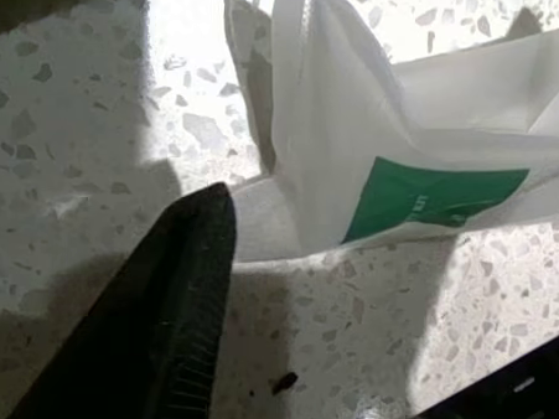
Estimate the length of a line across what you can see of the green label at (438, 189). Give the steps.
True span ≈ 2.9 cm
Endpoints: (358, 200), (525, 178)
Span in pixels = sqrt((525 - 358)^2 + (200 - 178)^2) = 168 px
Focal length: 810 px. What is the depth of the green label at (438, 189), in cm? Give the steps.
Distance = focal length * true span / span in pixels = 810 * 2.9 / 168 = 14.0 cm
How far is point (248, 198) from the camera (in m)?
0.164
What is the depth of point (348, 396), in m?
0.186
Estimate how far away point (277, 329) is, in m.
0.176
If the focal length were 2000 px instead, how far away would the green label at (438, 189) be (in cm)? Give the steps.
Distance = focal length * true span / span in pixels = 2000 * 2.9 / 168 = 34.5 cm
